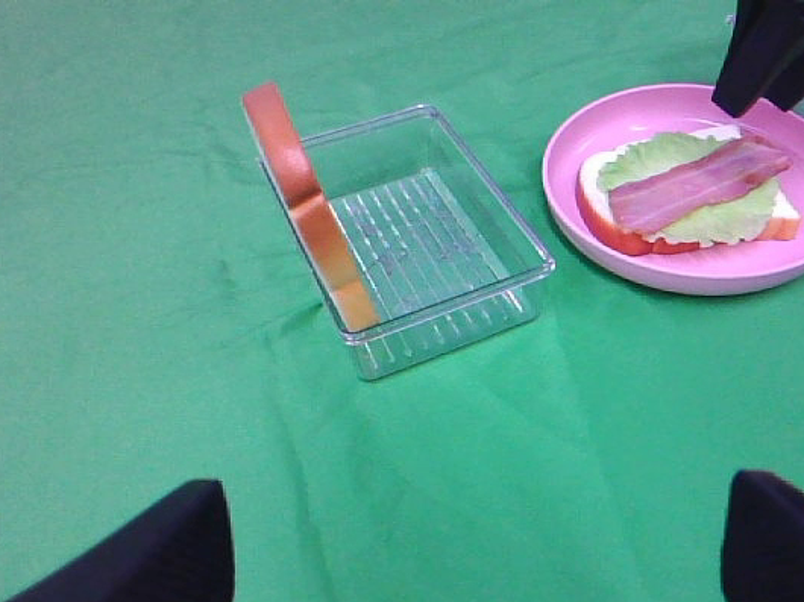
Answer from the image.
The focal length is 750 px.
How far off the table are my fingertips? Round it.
The tips are 0.24m up.
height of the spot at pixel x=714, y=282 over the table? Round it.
Its height is 0.02m.
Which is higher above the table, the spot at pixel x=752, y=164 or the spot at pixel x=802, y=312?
The spot at pixel x=752, y=164 is higher.
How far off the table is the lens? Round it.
It's 0.36m up.
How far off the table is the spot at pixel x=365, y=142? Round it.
It's 0.03m up.
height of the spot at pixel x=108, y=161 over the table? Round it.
It's 0.00m up.
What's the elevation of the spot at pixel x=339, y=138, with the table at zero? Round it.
Its height is 0.04m.
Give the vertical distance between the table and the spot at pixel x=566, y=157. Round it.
It's 0.02m up.
